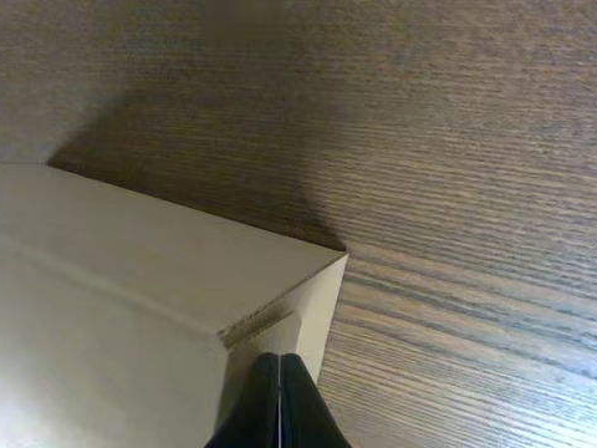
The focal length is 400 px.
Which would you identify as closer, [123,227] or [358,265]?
[123,227]

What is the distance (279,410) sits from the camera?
73 mm

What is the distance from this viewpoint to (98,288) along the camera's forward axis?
0.090 m

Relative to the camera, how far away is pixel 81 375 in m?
0.094

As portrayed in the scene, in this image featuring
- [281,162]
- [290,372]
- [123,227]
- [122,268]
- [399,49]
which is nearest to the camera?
[290,372]

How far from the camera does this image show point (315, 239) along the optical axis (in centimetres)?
18.1

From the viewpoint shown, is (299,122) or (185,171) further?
(185,171)

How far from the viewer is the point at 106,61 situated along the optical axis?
213mm

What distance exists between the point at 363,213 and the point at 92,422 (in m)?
0.121

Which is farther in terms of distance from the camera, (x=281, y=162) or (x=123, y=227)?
(x=281, y=162)

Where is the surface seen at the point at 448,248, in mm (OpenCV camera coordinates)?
(59, 10, 162)

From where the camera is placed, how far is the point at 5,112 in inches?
9.69

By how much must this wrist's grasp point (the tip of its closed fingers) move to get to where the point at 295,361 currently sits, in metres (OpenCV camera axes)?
(0.004, -0.006, -0.011)

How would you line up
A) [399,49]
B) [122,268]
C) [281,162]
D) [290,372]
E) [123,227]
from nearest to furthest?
[290,372]
[122,268]
[123,227]
[399,49]
[281,162]

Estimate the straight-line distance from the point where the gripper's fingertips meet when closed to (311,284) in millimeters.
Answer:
39

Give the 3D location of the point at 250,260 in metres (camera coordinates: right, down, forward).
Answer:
(-0.016, 0.012, 0.132)

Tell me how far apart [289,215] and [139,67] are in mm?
112

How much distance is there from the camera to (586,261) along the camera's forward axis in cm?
14.6

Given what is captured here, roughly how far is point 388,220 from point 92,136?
0.555 ft

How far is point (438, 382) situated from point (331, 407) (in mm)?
50

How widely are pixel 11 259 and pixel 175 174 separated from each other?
110mm

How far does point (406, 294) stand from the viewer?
169 mm

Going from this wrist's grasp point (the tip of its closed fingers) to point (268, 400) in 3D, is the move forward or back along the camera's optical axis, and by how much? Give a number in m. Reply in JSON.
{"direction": "back", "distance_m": 0.025}

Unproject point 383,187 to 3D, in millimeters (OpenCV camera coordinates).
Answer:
(35, -15, 168)

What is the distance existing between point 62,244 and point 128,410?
0.047m

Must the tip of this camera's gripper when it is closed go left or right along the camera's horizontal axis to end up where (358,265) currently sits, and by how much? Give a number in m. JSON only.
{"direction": "right", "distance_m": 0.030}

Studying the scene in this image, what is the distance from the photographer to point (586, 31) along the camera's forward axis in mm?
140
